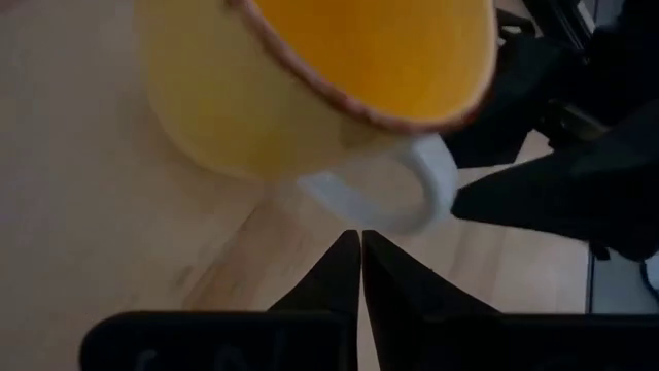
If a robot told to pick up whichever of the yellow-green mug located at column 299, row 86 or the handle located at column 426, row 158 is on the left grabbed the wrong one, which did it grab?
Options: the yellow-green mug | the handle
the handle
Coming at the yellow-green mug located at column 299, row 86 from the same side as the handle located at column 426, row 158: is that the left or right in the camera image?
Options: left | right
right
Sorting objects by depth in ascending order, with depth measured from the camera, which comes last, the yellow-green mug located at column 299, row 86 or the handle located at column 426, row 158?
Options: the handle | the yellow-green mug
the handle
With focus locked on the yellow-green mug located at column 299, row 86, does the handle located at column 426, row 158 sit in front of the focus or behind the focus?
Options: in front of the focus | behind the focus
behind the focus
